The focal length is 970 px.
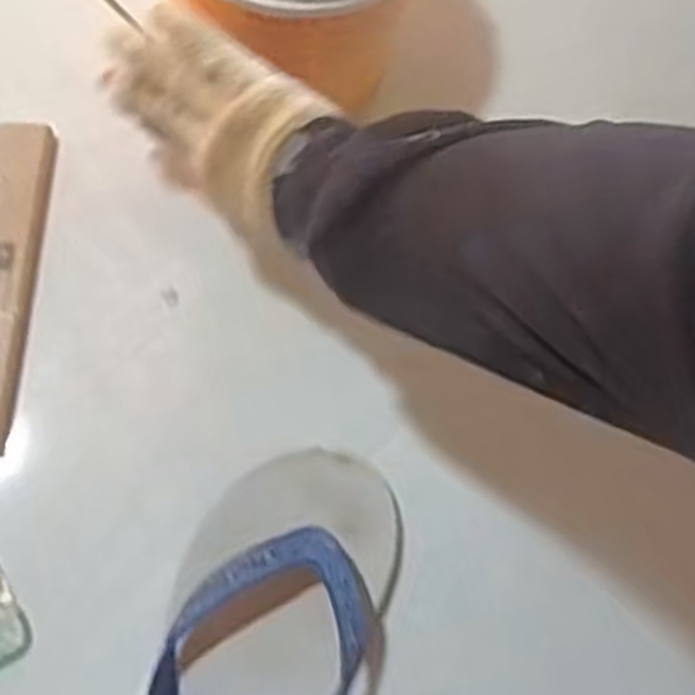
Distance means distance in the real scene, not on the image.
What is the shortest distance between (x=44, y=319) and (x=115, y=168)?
0.10 m

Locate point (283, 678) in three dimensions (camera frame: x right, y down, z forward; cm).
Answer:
(-3.3, 16.3, 51.1)

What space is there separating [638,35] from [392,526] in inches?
14.37

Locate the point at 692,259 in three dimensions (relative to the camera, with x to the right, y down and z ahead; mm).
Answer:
(91, -24, 259)

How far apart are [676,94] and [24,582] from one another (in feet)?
1.60

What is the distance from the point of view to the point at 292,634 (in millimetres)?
516

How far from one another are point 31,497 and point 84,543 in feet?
0.13

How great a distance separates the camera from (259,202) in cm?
46.4

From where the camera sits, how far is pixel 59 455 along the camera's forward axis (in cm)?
55.0

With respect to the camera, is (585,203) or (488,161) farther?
(488,161)

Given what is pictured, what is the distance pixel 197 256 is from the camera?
58.4 centimetres

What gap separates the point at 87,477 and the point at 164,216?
0.16 metres

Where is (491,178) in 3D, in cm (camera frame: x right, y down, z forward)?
(5.0, -5.9, 33.2)

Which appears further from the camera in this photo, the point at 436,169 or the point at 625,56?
the point at 625,56

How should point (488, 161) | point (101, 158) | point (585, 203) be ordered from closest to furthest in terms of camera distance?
1. point (585, 203)
2. point (488, 161)
3. point (101, 158)

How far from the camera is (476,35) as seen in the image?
0.64m

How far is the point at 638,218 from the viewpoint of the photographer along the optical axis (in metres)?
0.27

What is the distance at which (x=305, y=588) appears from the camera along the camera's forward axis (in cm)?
49.9

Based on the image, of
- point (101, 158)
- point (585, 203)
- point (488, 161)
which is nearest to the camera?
point (585, 203)

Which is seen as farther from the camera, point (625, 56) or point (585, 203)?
point (625, 56)

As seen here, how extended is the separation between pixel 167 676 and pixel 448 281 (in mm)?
263

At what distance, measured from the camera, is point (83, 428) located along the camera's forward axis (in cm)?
55.6

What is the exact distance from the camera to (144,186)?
23.03 inches
